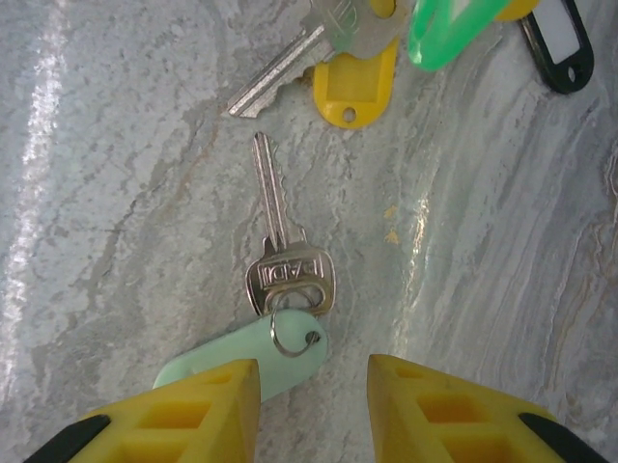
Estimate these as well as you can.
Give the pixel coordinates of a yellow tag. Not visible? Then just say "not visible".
(352, 87)
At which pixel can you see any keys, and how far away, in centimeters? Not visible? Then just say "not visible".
(287, 260), 10.6 cm
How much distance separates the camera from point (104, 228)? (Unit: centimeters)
Looks like 9.4 cm.
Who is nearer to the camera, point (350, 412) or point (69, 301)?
Should be point (69, 301).
